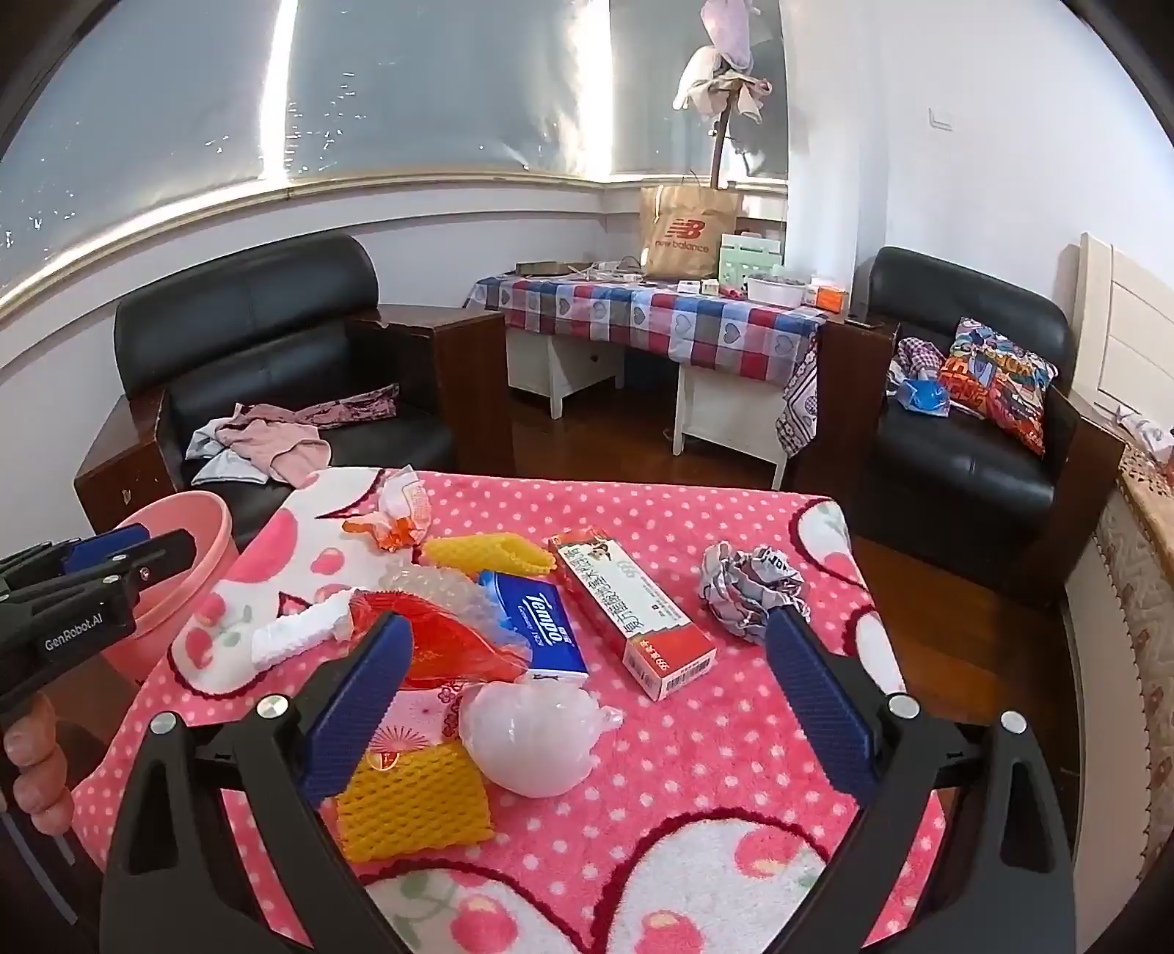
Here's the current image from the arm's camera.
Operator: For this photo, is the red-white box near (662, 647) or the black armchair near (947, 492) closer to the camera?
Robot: The red-white box.
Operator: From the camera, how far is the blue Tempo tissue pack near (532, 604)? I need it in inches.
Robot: ~10.2 in.
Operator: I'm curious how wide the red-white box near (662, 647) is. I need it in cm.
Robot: ~4.6 cm.
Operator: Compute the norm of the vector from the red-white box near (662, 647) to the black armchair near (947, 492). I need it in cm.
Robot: ~102.6 cm.
